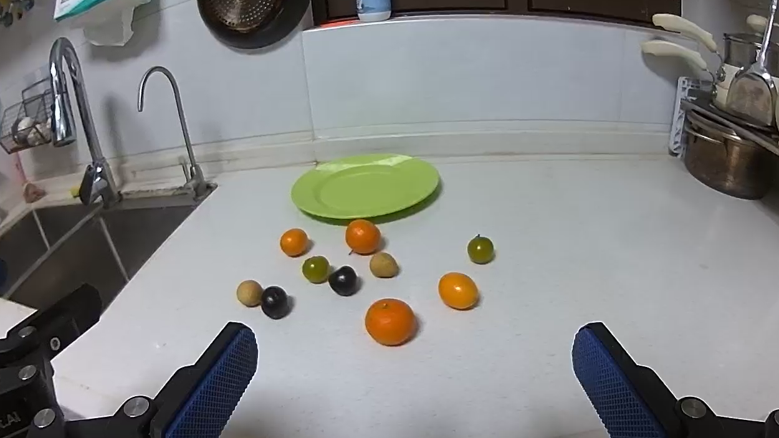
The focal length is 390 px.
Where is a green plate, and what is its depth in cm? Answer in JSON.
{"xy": [372, 185], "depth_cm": 58.7}
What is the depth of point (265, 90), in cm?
64.7
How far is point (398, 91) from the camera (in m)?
0.650
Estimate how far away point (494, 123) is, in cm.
67.2
